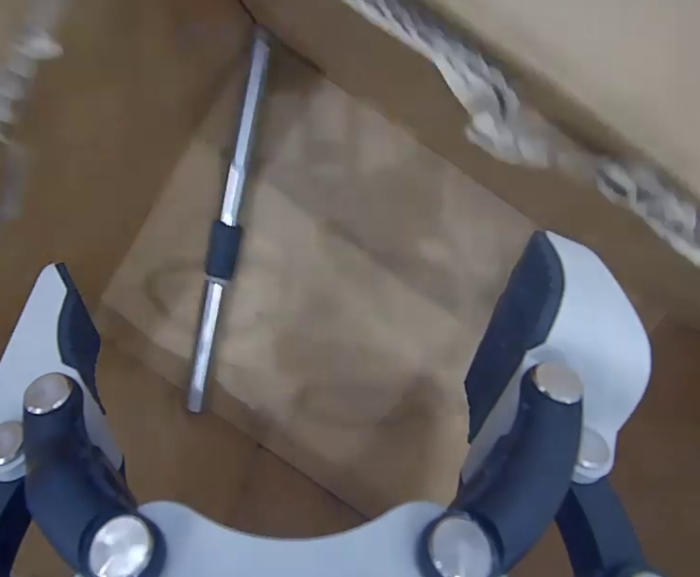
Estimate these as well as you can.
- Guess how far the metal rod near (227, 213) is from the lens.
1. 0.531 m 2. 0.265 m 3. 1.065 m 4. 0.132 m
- 2. 0.265 m
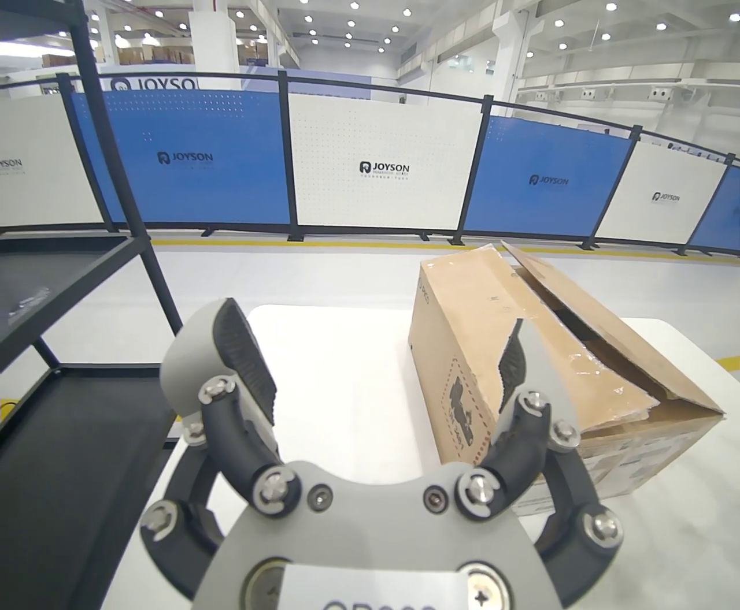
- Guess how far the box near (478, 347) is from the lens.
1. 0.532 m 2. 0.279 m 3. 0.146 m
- 2. 0.279 m
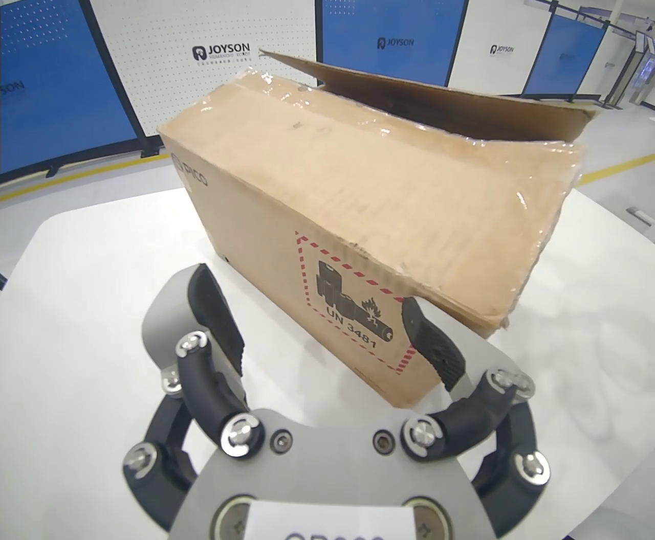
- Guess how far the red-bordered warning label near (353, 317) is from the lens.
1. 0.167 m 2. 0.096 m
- 1. 0.167 m
